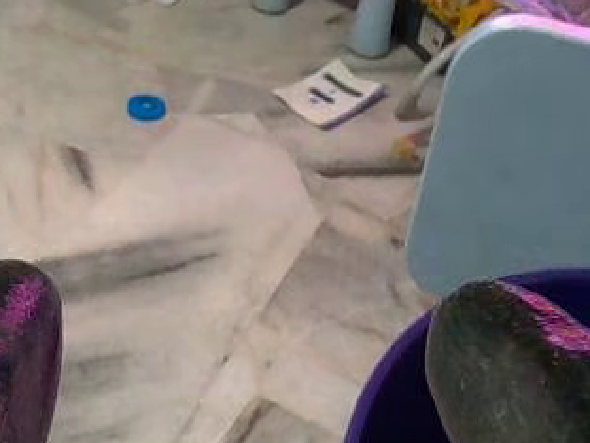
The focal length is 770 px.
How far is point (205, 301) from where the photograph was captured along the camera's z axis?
3.511 ft

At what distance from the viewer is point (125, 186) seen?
1.214 meters

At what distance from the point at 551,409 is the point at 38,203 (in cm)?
115.9

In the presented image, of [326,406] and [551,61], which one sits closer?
[551,61]

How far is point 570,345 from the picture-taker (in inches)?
3.35

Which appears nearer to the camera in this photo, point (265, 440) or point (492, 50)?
point (492, 50)

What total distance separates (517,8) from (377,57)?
525 mm

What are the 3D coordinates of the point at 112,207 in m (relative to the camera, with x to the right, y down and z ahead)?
(-0.285, -0.023, 1.177)

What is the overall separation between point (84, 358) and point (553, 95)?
714mm

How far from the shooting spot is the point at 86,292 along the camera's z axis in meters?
1.047

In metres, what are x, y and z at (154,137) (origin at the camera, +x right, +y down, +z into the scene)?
(-0.244, -0.146, 1.311)

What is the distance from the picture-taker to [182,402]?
95.2cm

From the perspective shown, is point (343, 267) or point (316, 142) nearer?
point (343, 267)

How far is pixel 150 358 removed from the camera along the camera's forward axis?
3.244 feet

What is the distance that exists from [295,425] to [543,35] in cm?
64.7

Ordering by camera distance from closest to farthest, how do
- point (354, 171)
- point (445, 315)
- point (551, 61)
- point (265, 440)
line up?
1. point (445, 315)
2. point (551, 61)
3. point (265, 440)
4. point (354, 171)

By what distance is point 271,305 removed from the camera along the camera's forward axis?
108.8 cm

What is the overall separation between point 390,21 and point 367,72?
0.108 metres

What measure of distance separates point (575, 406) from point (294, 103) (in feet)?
4.544

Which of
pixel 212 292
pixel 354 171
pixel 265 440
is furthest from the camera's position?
pixel 354 171

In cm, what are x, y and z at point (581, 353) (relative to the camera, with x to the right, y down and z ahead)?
(2.9, 1.4, 8.3)

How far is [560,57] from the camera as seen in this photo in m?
0.430

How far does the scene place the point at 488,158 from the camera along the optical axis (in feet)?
1.530
